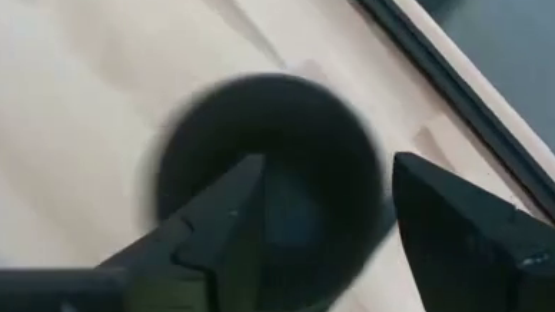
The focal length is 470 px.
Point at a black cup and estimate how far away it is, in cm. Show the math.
Position in the image: (269, 115)
Endpoints: (192, 104), (361, 267)
Apparent span = sqrt((361 - 192)**2 + (267 - 104)**2) = 235 px
True span ~ 7.3 cm
Distance = focal length * true span / apparent span = 470 * 7.3 / 235 = 14.6 cm
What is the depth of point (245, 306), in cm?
8.1
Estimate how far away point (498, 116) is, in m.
0.409
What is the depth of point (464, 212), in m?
0.073
